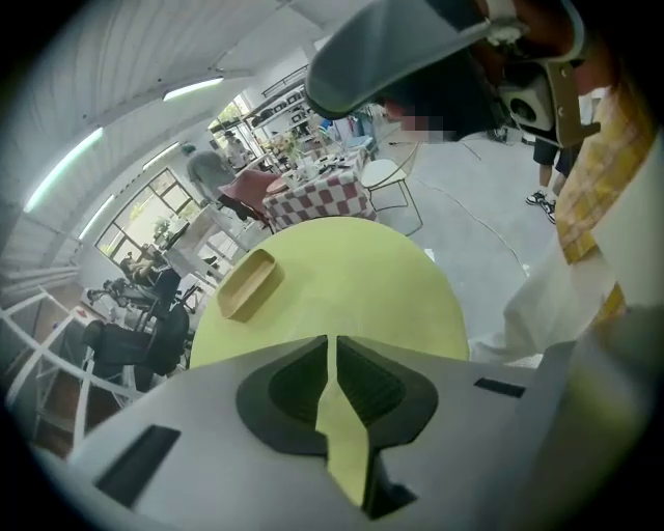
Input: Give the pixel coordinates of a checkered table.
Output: <316, 197>
